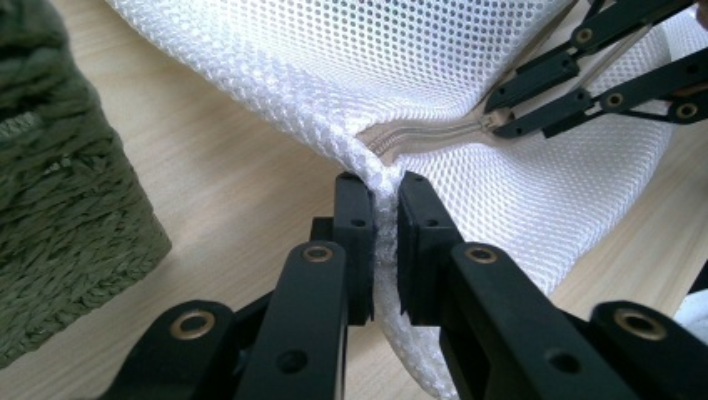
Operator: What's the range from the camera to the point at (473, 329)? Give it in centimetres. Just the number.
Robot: 6.4
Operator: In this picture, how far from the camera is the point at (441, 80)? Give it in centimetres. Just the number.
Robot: 17.9
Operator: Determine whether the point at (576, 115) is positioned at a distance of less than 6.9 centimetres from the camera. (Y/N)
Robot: N.
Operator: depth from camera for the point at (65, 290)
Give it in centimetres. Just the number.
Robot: 10.5
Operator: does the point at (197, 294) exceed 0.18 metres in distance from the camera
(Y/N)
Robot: N.
